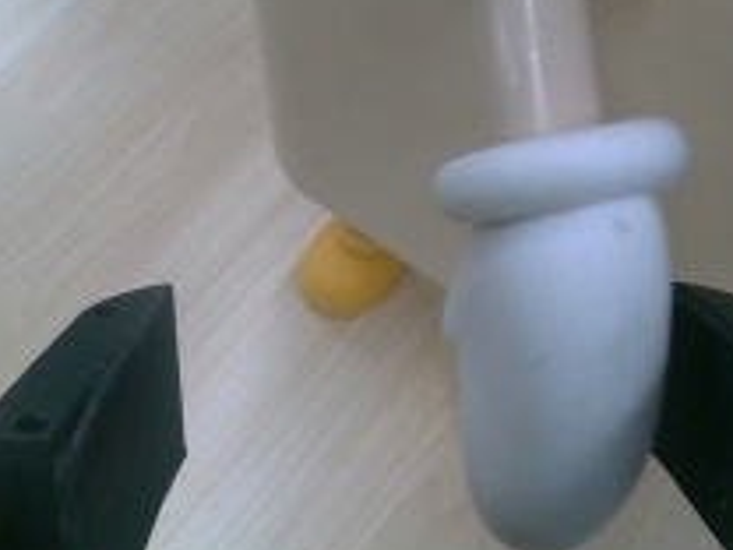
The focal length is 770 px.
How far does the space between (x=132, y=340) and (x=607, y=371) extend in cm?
6.0

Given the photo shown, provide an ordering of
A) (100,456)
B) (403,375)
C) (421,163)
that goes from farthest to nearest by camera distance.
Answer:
(403,375) > (421,163) > (100,456)

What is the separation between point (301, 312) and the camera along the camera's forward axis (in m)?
0.297

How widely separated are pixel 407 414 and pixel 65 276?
143 mm

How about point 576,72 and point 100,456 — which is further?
point 576,72

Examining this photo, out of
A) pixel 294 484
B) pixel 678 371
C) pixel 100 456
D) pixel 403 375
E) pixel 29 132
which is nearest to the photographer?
pixel 100 456

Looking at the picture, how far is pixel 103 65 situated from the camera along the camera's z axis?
338 millimetres

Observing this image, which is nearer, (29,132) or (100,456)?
(100,456)

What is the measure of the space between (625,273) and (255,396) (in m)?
0.201

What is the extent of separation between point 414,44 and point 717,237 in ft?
0.255

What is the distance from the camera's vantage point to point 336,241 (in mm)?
286

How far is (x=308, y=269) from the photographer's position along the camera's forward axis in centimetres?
29.1

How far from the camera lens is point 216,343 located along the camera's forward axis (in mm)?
289

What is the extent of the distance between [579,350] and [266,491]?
0.191m

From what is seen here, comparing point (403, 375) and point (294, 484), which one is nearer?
point (294, 484)

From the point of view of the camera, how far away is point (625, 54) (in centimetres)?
14.8

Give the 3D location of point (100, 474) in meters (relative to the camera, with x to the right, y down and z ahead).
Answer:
(-0.026, 0.019, 0.073)

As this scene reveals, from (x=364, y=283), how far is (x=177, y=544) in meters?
0.113

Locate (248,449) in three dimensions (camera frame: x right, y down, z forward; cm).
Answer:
(-4.3, 6.3, 27.3)

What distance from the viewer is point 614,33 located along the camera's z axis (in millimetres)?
146

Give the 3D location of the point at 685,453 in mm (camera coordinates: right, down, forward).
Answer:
(38, 21, 92)

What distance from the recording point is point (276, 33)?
19.2cm

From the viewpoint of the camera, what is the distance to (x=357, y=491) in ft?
0.886
